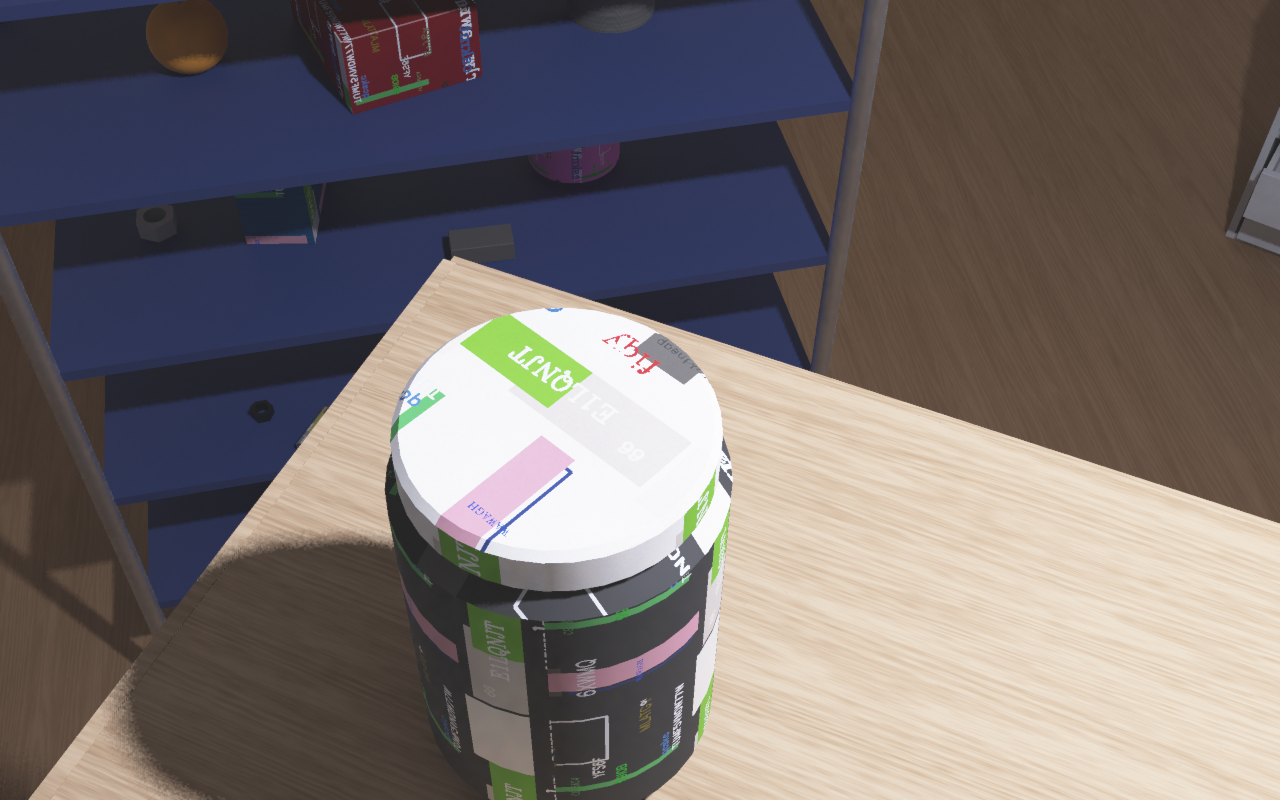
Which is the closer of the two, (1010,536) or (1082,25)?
(1010,536)

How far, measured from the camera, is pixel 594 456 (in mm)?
337

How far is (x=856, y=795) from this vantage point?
0.420m

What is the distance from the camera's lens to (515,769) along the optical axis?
39.0 centimetres

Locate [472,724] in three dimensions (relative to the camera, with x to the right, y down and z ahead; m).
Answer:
(-0.043, 0.084, 0.381)

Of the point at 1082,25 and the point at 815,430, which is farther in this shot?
the point at 1082,25

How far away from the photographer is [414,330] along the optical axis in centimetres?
53.8

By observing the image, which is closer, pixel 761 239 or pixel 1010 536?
pixel 1010 536

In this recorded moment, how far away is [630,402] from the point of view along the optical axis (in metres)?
0.348

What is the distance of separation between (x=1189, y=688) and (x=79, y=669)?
144.6 centimetres

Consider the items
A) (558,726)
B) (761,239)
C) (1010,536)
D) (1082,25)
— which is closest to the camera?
(558,726)

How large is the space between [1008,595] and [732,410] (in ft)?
0.373

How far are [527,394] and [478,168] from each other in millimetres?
1074

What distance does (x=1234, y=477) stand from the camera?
1.833 metres

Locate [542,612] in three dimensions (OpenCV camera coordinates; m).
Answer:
(-0.022, 0.048, 0.331)

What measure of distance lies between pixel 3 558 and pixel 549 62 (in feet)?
3.178

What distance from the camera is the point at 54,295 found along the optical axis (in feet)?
4.186

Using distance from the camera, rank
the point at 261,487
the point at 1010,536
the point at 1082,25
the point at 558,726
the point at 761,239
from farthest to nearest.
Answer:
the point at 1082,25 > the point at 261,487 > the point at 761,239 > the point at 1010,536 > the point at 558,726

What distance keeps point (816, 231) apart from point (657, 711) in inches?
39.48

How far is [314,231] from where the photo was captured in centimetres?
131.8

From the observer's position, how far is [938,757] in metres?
0.428

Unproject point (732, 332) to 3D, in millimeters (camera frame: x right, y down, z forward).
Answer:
(94, -69, 1495)

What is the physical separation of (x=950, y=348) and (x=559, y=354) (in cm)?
167.4
